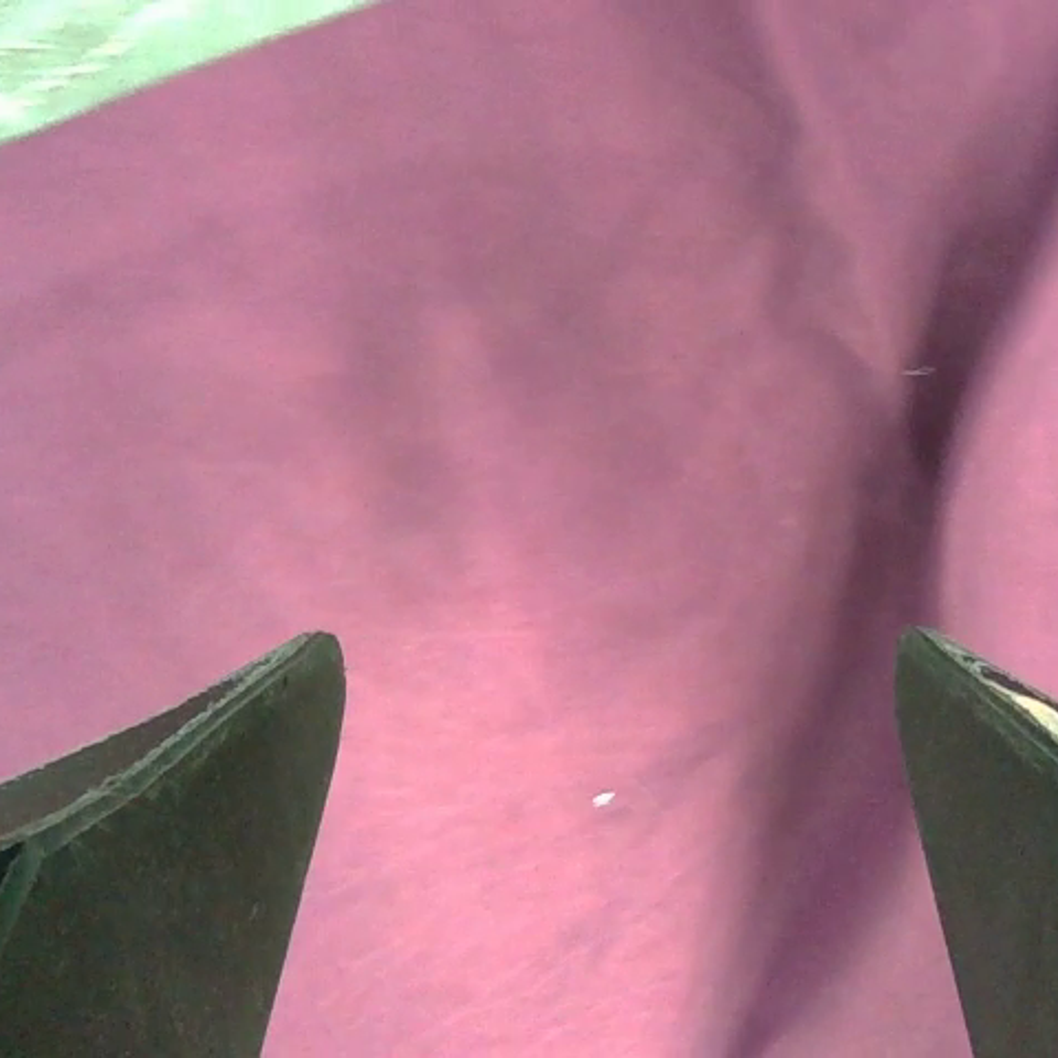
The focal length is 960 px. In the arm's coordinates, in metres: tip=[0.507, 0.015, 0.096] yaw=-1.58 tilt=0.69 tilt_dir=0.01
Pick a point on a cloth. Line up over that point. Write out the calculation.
Cloth: at (607, 351)
Where the gripper would land: (623, 548)
Offset right in the picture ~ -0.003 m
Offset up in the picture ~ 0.046 m
Picture right, in the arm's axes = (cos(yaw), sin(yaw)) = (cos(-1.58), sin(-1.58)) = (-0.009, -1.000)
Picture up, in the arm's axes = (-sin(yaw), cos(yaw)) = (1.000, -0.009)
Move = offset right * picture right + offset up * picture up = -0.003 * (-0.009, -1.000) + 0.046 * (1.000, -0.009) = (0.046, 0.003) m
Target = tip + move = (0.507, 0.015) + (0.046, 0.003) = (0.553, 0.018) m
Distance to move = sqrt(0.046**2 + 0.003**2) = 0.046 m
Lined up to begin with (within 0.02 m)? 0.046 >= 0.02, so no
